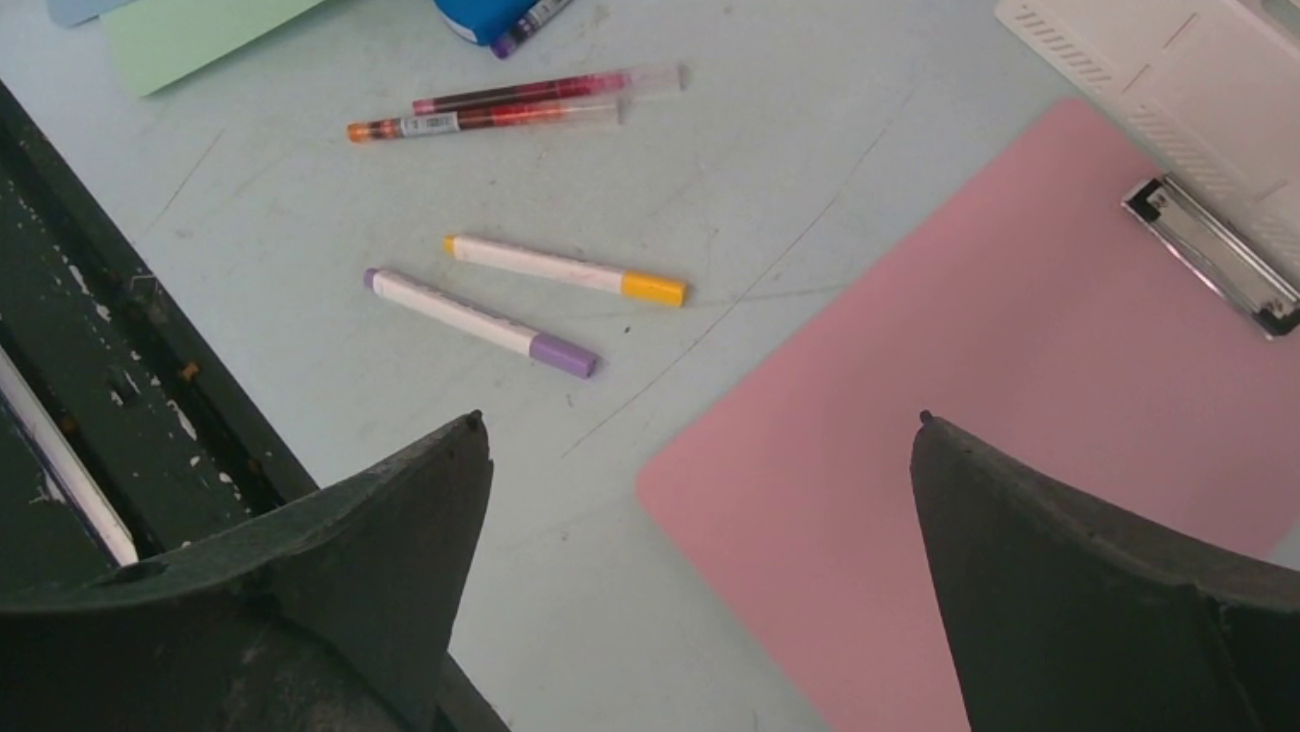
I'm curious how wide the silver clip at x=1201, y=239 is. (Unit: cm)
approximately 2.9 centimetres
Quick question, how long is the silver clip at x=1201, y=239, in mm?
approximately 98 millimetres
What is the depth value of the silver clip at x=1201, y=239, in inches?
approximately 14.5 inches
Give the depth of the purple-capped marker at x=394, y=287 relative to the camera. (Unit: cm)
approximately 35.9 centimetres
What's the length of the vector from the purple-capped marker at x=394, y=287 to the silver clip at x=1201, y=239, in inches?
approximately 15.8 inches
